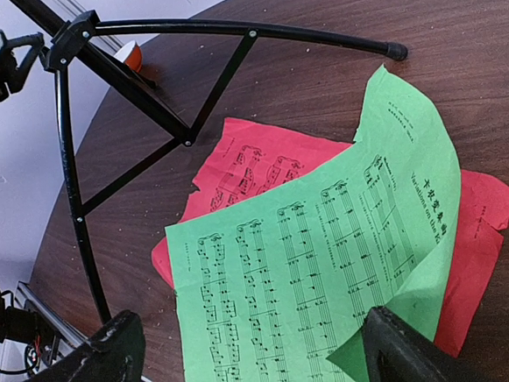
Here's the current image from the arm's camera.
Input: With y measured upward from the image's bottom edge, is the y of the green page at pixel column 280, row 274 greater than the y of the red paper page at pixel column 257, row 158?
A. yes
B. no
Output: B.
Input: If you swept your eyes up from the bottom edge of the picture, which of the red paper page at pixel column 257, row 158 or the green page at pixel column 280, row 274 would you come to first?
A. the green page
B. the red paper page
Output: A.
